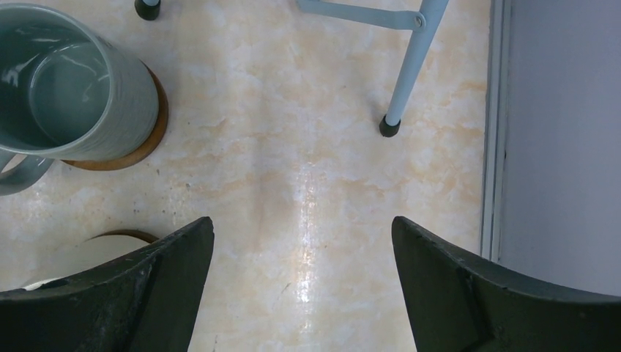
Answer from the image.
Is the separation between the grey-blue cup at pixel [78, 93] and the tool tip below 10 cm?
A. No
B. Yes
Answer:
A
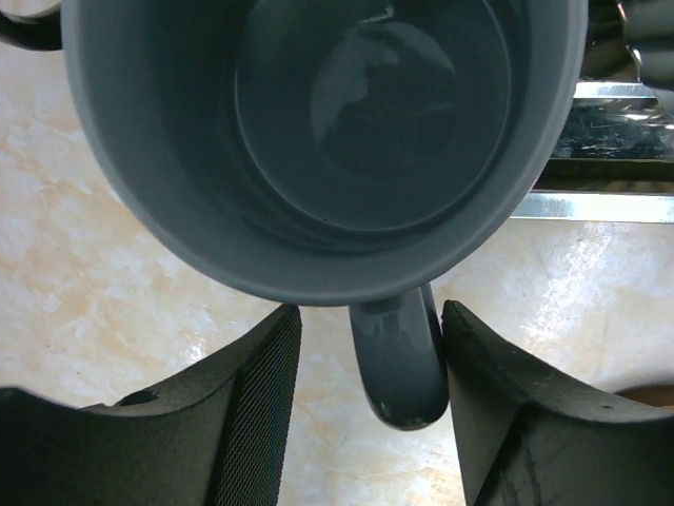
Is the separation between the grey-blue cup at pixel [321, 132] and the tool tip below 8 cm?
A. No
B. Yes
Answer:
B
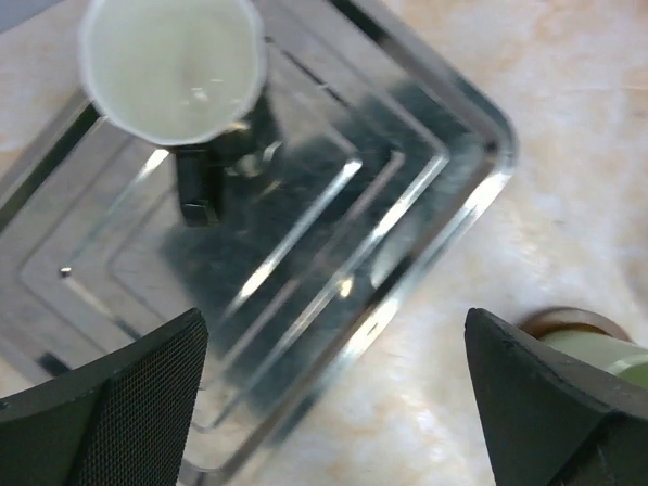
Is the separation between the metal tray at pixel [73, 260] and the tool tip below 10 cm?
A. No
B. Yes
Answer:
A
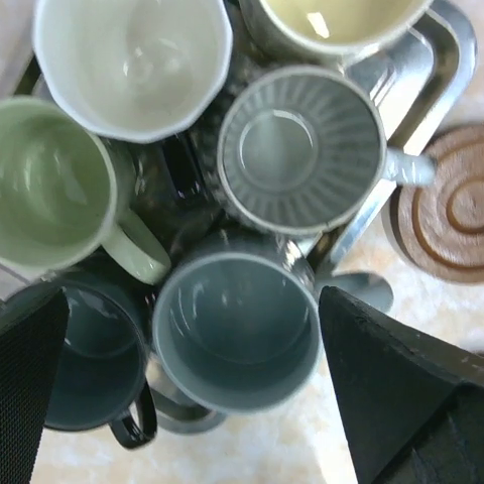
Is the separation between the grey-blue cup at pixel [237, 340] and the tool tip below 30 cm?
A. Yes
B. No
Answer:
A
